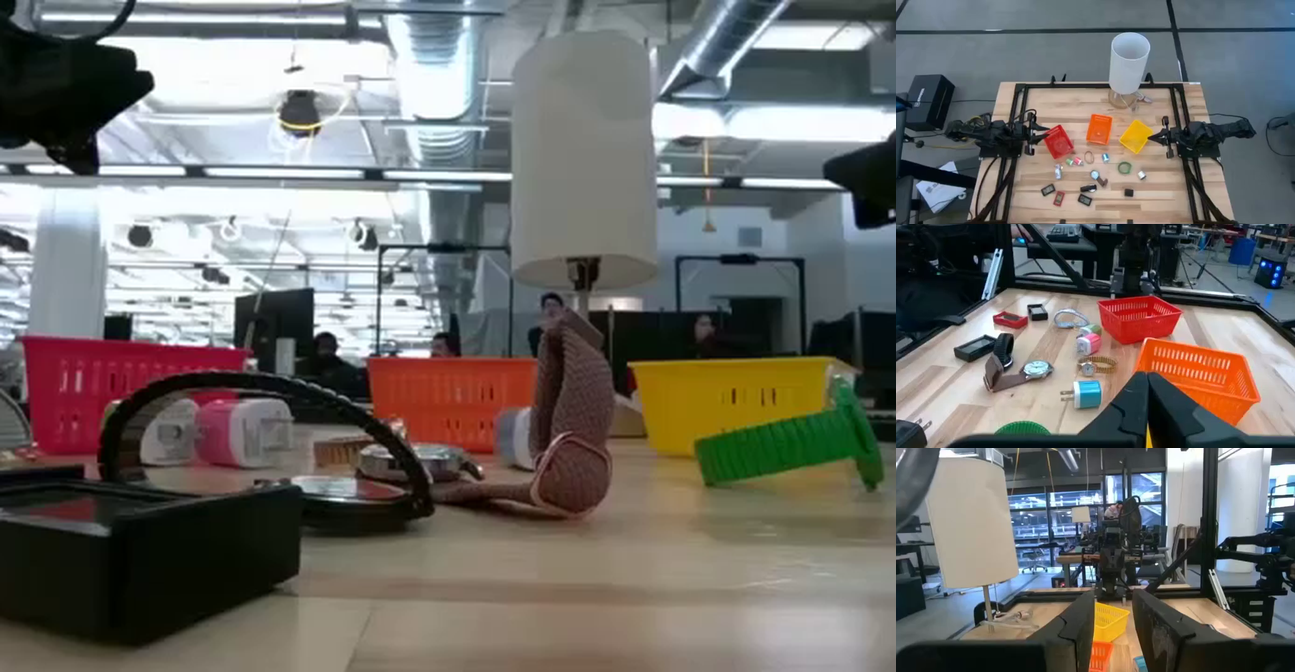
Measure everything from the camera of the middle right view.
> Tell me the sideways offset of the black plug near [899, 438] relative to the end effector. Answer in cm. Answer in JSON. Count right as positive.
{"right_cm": -21.6}
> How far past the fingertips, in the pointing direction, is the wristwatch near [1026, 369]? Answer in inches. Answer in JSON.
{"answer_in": 9.7}
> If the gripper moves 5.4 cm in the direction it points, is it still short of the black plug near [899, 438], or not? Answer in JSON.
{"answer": true}
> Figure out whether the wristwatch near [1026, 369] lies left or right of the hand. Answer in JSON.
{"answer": "left"}
